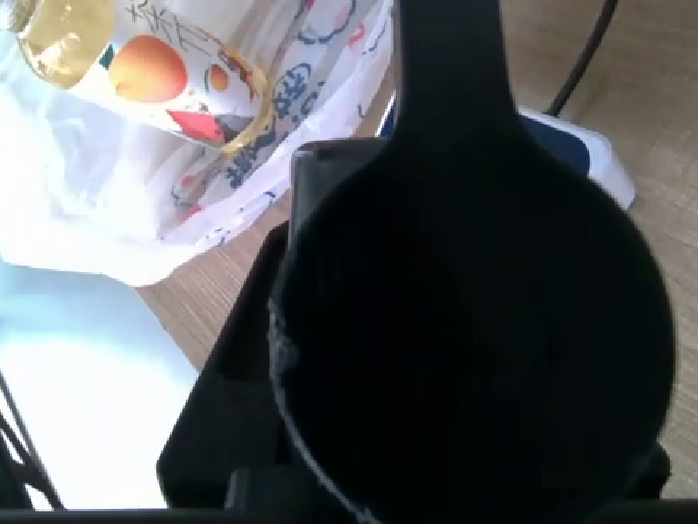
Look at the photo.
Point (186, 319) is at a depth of 14.4 in.
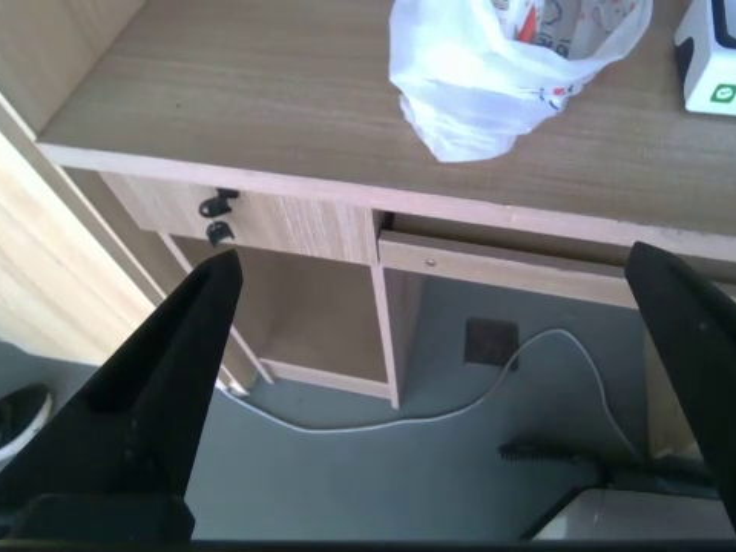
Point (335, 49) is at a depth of 20.9 in.
